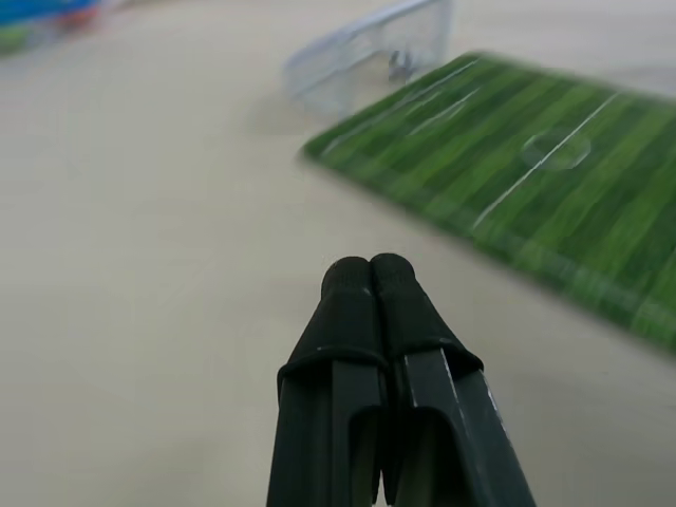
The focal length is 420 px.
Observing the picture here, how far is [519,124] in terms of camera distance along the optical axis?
24.6cm

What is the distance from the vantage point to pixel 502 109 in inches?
10.24

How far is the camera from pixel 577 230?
0.179 metres

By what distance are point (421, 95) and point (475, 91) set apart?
3.6 centimetres

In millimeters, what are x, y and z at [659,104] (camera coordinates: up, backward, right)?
(92, -249, 195)

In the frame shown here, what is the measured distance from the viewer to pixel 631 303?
15.0cm

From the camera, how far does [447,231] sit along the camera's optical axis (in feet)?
0.611

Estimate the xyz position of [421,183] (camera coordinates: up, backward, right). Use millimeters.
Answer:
(37, -213, 43)

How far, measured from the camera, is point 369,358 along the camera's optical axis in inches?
2.45

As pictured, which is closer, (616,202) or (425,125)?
(616,202)

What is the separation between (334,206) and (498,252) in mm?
80

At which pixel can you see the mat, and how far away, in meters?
(528, 180), 0.207 meters

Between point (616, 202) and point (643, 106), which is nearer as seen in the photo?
point (616, 202)

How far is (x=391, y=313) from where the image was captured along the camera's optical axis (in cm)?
7.2

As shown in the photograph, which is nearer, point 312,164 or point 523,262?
point 523,262

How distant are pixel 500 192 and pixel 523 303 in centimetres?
6.8

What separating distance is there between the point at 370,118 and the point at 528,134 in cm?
9.5

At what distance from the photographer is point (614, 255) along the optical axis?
0.167 metres
